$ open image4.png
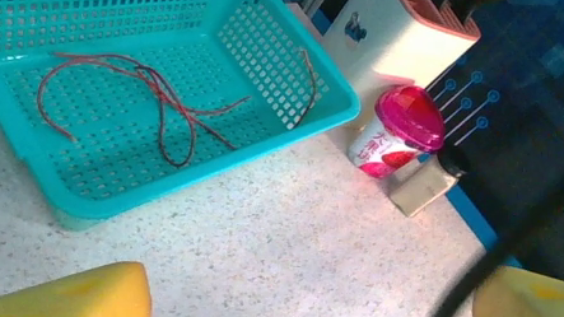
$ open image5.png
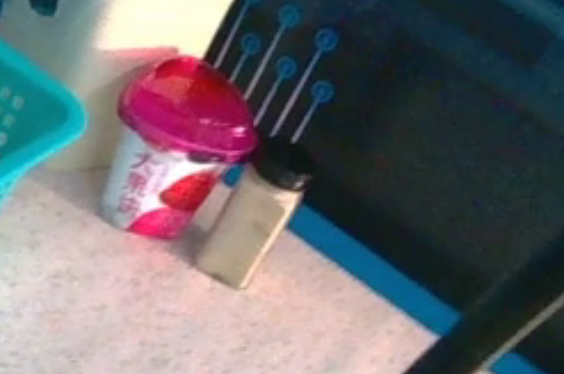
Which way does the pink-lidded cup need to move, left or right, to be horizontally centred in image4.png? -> Left.
